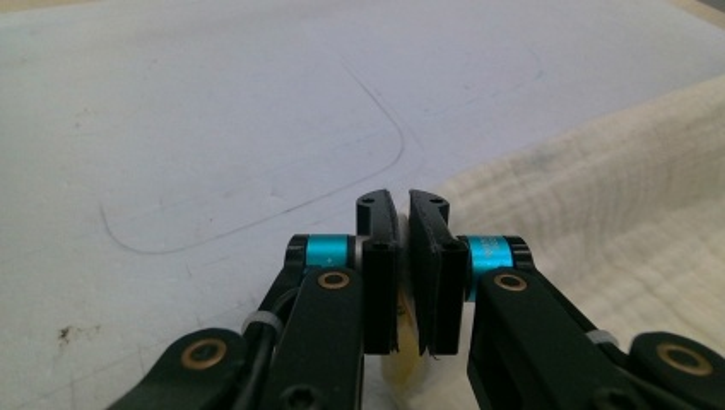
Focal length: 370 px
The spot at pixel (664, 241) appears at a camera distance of 17.0 cm.
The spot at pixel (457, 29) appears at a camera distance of 27.7 cm.
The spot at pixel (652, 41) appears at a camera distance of 29.3 cm.
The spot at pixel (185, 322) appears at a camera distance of 13.0 cm.
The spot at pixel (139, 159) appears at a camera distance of 17.3 cm.
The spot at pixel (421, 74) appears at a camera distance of 23.7 cm.
